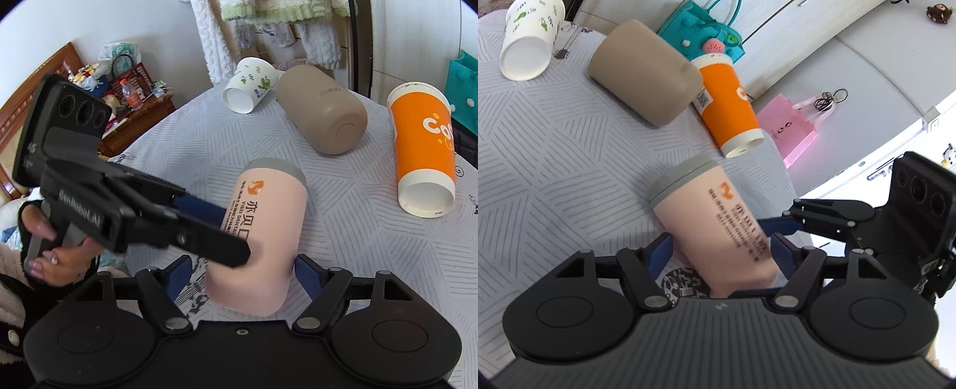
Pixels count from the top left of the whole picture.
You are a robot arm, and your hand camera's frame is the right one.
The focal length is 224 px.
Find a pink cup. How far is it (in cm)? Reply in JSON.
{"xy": [714, 230], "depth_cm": 14.5}
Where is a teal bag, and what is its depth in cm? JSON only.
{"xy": [705, 39], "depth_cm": 65.0}
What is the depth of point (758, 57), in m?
0.991
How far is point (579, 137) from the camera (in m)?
0.157
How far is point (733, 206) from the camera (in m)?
0.152
